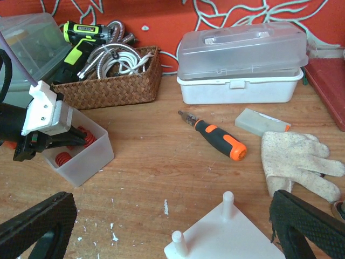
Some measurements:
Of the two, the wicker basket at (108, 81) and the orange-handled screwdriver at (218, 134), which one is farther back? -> The wicker basket.
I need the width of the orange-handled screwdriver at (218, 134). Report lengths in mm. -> 33 mm.
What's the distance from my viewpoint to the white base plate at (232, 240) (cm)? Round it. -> 28 cm.
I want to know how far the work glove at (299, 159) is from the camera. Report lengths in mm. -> 344 mm.
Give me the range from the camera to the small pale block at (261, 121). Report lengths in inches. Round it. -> 17 in.
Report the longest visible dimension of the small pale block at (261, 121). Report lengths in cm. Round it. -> 9 cm.
